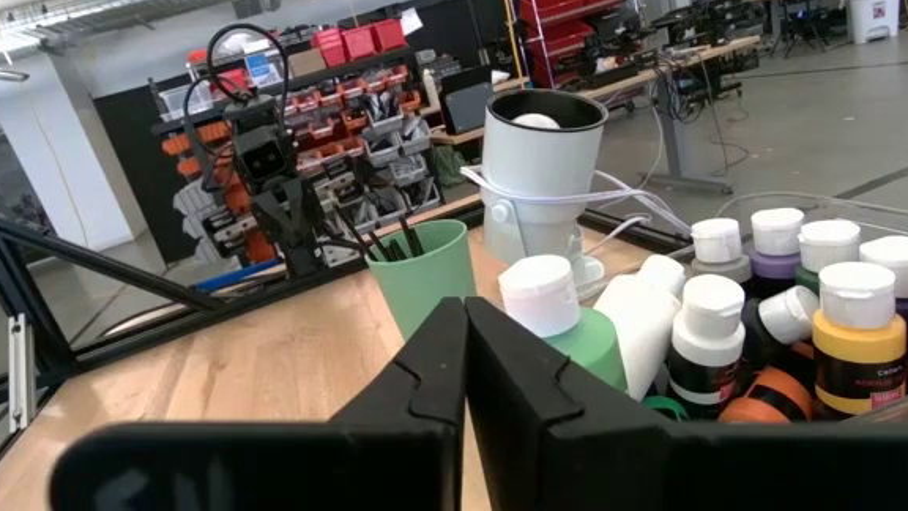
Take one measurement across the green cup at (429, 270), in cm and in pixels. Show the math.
True size: about 7.4 cm
Endpoints: (383, 294), (468, 251)
Size in pixels = sqrt((468 - 383)^2 + (294 - 251)^2) = 95 px
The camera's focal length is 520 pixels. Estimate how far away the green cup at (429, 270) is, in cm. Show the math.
Depth = focal length * true size / size in pixels = 520 * 7.4 / 95 = 40.5 cm
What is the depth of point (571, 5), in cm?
445.8
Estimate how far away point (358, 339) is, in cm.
55.5
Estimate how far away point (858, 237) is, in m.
0.272
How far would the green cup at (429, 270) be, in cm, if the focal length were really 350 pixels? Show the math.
Depth = focal length * true size / size in pixels = 350 * 7.4 / 95 = 27.3 cm
